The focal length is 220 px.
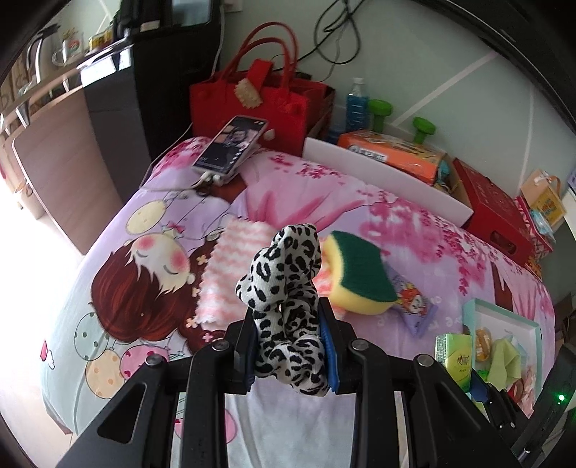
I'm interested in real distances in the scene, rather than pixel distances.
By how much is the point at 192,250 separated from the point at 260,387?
0.577 feet

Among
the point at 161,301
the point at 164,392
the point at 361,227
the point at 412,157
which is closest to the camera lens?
the point at 164,392

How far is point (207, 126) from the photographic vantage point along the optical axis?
449 millimetres

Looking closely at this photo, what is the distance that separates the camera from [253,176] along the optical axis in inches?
14.20

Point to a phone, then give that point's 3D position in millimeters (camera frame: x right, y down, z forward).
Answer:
(232, 148), at (-94, -173, 349)

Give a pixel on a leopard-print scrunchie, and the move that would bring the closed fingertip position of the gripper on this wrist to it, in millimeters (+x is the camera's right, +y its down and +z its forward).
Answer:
(284, 288), offset (-1, -17, -37)

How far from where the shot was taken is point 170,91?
364mm

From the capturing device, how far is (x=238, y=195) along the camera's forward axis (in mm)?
328

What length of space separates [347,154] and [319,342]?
399 millimetres

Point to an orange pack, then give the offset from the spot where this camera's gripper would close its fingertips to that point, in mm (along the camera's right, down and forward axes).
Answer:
[392, 153], offset (222, -233, 266)

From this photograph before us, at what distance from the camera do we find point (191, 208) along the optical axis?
0.290 m

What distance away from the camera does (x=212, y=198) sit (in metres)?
0.315

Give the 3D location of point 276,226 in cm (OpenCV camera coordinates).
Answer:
(-1.5, -2.9, 30.3)

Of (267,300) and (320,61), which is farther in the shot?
(320,61)

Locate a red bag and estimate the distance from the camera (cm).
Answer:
(252, 104), 39.5 cm

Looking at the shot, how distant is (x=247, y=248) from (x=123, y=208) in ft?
0.745

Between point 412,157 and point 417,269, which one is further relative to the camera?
point 412,157

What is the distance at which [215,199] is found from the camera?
1.028 feet

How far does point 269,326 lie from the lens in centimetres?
9.1

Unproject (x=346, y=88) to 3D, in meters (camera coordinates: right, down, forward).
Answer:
(0.178, -0.477, 0.519)

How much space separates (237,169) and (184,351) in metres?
0.281
